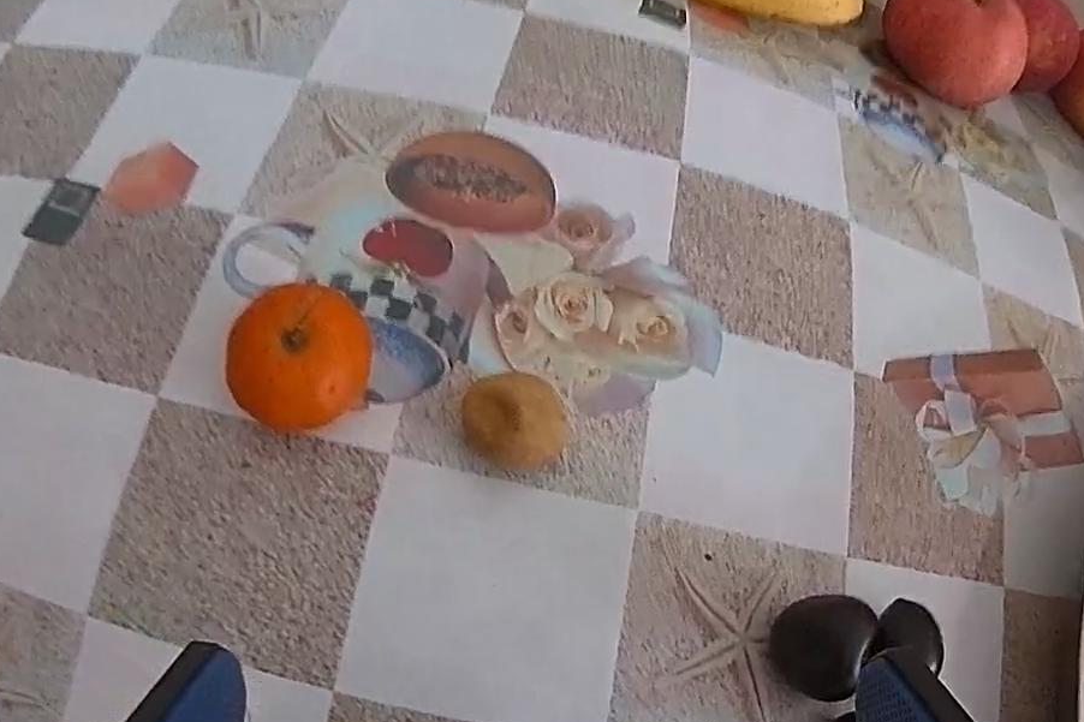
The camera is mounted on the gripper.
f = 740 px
Operator: Which is more compact in actual size, the small brown fruit at (x=514, y=417) or the small orange at (x=301, y=341)?
(A) the small orange (B) the small brown fruit
Robot: B
Operator: Relative to the dark fruit at (x=821, y=639), tell me if the small orange at (x=301, y=341) is right or left in the image.
(A) right (B) left
Robot: B
Operator: Should the dark fruit at (x=821, y=639) go down or up in the frame in order to reach the small brown fruit at (x=514, y=417)?
(A) down (B) up
Robot: B
